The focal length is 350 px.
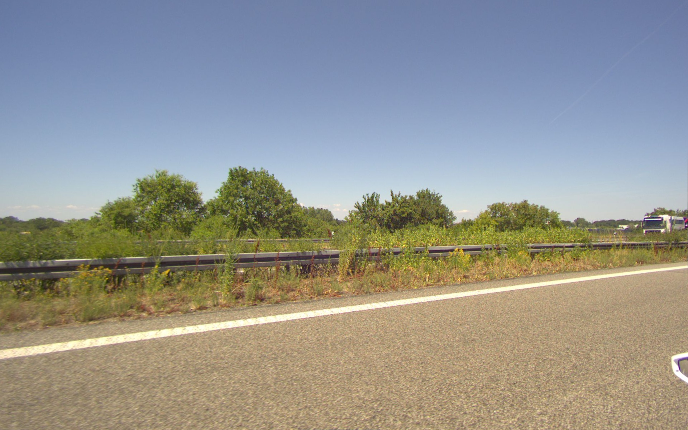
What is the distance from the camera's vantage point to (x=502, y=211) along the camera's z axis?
49805mm

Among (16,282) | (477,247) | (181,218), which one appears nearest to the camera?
(16,282)

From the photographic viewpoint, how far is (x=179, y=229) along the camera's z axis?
28.0 meters

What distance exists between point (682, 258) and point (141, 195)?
3833 cm

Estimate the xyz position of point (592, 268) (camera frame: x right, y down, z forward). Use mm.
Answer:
(7762, 1552, 11130)

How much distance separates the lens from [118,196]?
3041 cm

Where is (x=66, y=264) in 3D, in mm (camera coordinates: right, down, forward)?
(-4762, 760, 5992)

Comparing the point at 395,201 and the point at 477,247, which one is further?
the point at 395,201

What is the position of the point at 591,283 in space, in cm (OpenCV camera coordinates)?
(595, 154, 857)

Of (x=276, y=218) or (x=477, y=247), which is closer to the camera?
(x=477, y=247)

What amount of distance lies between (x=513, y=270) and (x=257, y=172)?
1170 inches

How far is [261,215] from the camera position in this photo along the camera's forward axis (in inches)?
1439

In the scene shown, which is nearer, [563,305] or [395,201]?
[563,305]

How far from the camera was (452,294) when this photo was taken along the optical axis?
699cm

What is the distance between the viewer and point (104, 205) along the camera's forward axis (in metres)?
28.6

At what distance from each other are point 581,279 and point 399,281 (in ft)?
16.2

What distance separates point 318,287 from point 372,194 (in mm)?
35649

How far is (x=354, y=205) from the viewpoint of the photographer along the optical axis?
4193 cm

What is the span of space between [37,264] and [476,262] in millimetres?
9895

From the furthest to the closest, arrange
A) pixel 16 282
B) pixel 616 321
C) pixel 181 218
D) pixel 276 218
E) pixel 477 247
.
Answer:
pixel 276 218
pixel 181 218
pixel 477 247
pixel 16 282
pixel 616 321

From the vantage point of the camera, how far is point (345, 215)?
38170 mm

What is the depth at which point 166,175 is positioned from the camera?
32451 mm

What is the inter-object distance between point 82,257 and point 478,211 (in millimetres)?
50301
